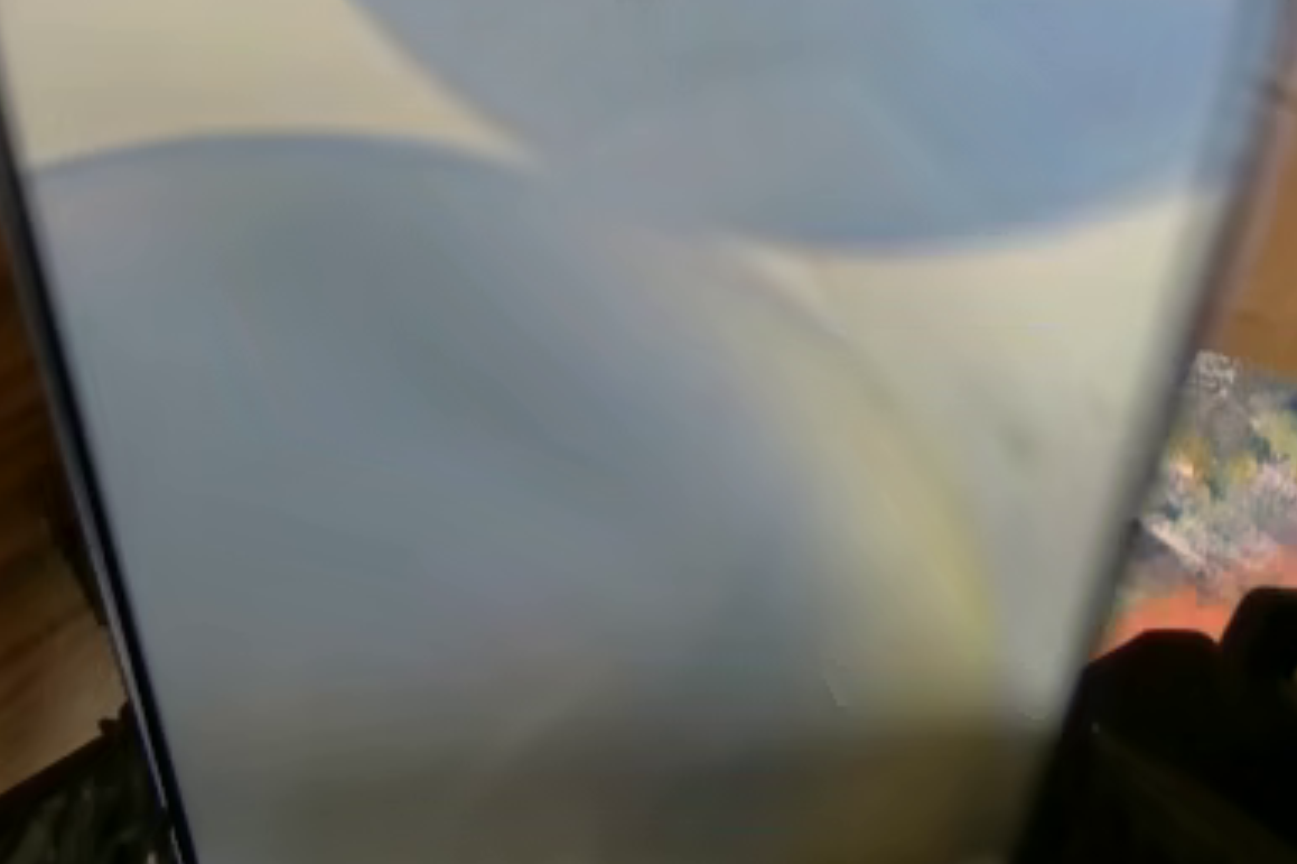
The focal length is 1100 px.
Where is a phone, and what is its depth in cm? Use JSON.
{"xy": [626, 189], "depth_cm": 7.0}
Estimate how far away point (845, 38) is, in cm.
6.7
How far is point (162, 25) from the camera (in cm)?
6.5
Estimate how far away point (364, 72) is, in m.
0.067
